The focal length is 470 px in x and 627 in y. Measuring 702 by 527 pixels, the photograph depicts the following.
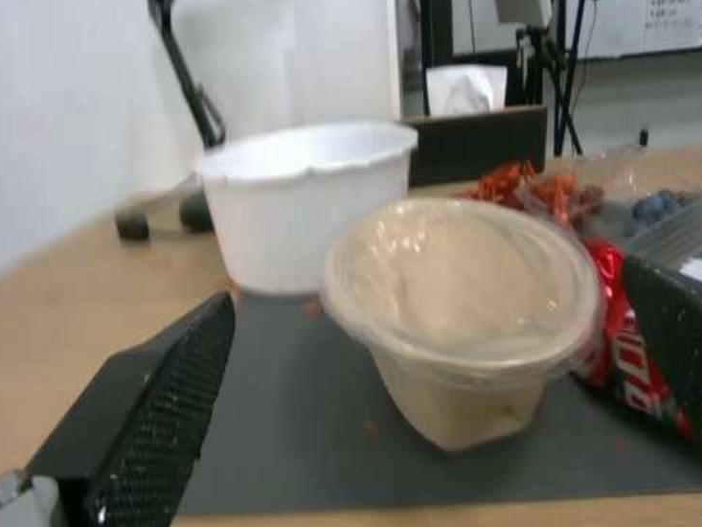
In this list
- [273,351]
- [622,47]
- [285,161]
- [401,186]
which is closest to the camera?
[273,351]

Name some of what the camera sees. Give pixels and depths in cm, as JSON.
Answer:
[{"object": "beige lidded bowl", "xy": [463, 312], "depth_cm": 26.8}, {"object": "white bowl", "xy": [310, 201], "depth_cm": 38.8}, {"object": "crushed red soda can", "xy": [630, 359], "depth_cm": 23.2}]

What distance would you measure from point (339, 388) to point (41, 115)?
80.2 cm

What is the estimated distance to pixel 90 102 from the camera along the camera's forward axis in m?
0.835

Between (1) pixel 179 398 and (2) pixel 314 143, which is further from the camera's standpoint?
(2) pixel 314 143

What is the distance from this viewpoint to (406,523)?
0.690 ft

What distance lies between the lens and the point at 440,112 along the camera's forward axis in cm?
72.8

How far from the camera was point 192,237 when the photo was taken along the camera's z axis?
2.061ft

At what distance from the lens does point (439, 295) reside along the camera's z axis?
296mm

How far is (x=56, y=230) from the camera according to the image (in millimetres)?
896

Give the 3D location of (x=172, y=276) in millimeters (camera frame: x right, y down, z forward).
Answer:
(-191, 10, 519)

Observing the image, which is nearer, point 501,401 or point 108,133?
point 501,401

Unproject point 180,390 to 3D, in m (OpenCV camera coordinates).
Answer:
(-0.033, 0.019, 0.094)

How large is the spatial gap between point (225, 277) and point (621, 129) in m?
2.814

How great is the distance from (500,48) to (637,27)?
70.3 cm

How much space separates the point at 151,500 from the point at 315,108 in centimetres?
72.1

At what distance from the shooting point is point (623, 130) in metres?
2.633

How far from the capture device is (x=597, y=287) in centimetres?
21.0
